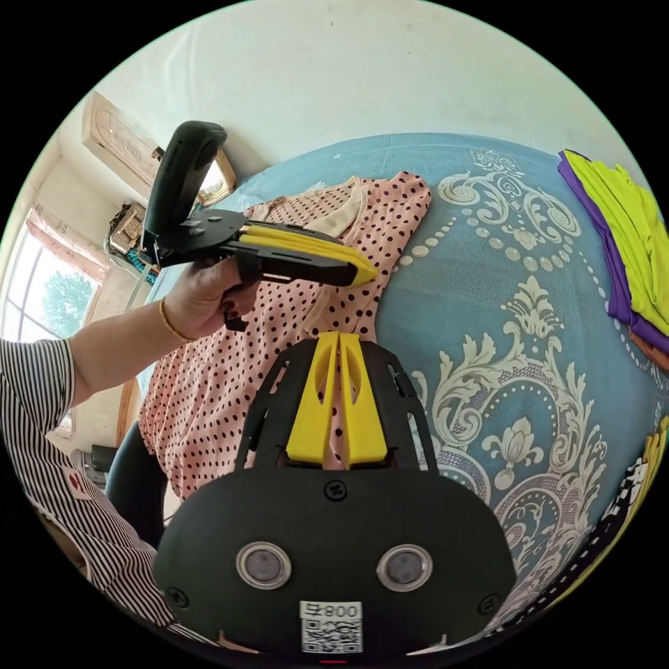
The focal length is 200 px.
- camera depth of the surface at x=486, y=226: 190 mm
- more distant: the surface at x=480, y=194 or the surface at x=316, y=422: the surface at x=480, y=194
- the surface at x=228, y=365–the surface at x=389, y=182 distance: 390 mm
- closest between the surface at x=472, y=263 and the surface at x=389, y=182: the surface at x=472, y=263
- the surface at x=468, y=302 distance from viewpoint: 174 mm
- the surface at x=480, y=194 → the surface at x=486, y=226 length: 84 mm
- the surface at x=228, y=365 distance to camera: 279 mm
